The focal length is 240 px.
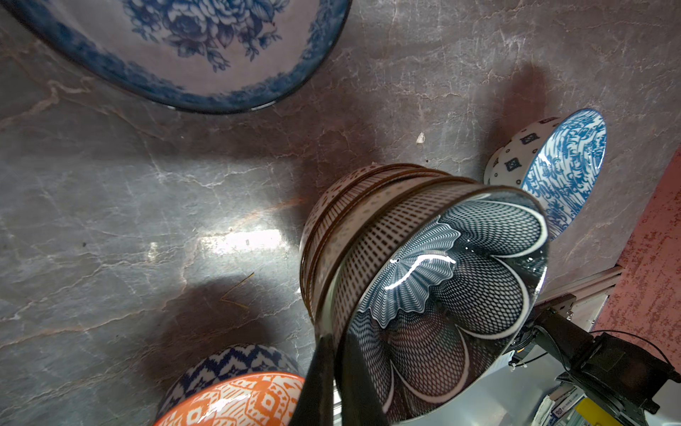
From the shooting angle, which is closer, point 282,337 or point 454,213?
point 454,213

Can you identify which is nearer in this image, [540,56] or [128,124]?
[128,124]

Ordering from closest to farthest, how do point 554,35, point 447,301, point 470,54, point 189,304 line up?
point 447,301 → point 189,304 → point 470,54 → point 554,35

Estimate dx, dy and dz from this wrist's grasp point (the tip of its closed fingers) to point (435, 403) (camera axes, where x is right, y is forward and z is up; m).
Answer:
(0.051, 0.030, -0.043)

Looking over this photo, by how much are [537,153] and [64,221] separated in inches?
12.05

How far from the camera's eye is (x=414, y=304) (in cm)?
15.3

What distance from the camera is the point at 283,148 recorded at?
16.2cm

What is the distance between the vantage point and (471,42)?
19.2cm

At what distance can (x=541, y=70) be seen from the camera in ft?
0.766

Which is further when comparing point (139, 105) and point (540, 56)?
point (540, 56)

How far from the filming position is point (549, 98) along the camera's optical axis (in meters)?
0.252

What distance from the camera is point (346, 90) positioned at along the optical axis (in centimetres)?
16.5

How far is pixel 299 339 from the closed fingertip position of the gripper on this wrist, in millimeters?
148

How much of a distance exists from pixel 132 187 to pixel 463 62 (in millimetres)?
248

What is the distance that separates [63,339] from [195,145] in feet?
0.460

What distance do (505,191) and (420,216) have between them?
3.7 centimetres

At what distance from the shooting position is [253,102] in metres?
0.097

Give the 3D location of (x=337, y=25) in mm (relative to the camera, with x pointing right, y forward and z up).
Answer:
(0, 99, 72)

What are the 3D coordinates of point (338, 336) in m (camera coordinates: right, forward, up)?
(0.000, 0.082, -0.040)

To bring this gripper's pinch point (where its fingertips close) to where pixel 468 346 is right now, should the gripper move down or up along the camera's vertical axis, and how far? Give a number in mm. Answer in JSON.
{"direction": "down", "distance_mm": 23}

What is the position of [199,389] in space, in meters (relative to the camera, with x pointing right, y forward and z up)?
(-0.077, 0.134, -0.093)

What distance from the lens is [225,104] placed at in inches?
3.72

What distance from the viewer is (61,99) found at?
4.47 inches

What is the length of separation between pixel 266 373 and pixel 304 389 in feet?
0.311

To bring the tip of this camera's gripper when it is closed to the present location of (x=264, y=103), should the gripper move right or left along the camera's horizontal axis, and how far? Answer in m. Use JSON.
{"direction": "left", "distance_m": 0.030}

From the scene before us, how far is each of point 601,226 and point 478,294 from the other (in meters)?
0.473

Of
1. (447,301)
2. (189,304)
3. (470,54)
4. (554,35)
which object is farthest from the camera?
(554,35)
